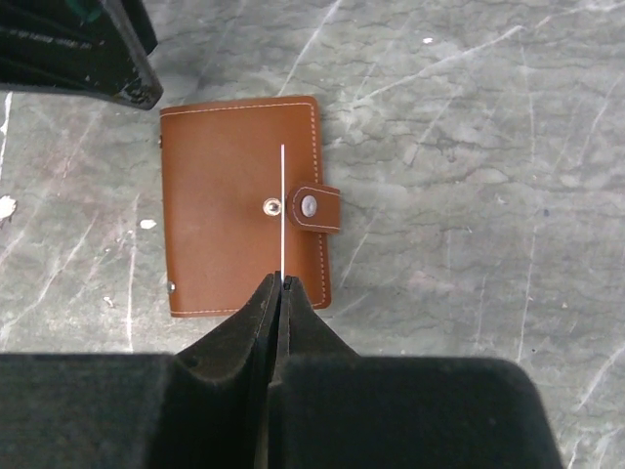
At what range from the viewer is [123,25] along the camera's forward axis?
14.4cm

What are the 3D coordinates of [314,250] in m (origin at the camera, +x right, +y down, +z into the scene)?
(0.001, 0.008, 0.208)

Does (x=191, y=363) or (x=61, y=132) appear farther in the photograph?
(x=61, y=132)

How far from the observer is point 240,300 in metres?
0.209

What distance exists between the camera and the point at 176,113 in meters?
0.204

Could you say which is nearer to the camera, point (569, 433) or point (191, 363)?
point (191, 363)

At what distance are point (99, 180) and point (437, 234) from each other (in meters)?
0.180

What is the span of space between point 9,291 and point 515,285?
0.882 feet

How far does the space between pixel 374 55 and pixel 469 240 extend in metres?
0.106

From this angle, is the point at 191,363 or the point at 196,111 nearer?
the point at 191,363

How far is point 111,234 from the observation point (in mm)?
221

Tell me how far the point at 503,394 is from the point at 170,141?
201 mm

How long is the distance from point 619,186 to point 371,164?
126 millimetres

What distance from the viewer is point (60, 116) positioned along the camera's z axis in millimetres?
218

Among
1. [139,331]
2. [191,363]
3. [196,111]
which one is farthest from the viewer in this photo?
[139,331]

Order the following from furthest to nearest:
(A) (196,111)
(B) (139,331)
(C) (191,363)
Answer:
(B) (139,331) → (A) (196,111) → (C) (191,363)

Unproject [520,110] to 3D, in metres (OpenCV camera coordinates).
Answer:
(0.105, -0.063, 0.217)

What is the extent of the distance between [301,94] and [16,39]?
4.89 inches

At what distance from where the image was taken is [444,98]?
217mm

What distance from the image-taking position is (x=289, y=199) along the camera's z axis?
0.199 m

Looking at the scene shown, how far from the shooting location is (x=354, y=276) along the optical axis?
0.726ft

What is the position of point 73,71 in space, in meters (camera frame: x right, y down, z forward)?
(-0.087, -0.059, 0.150)

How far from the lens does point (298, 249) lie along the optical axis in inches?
8.12
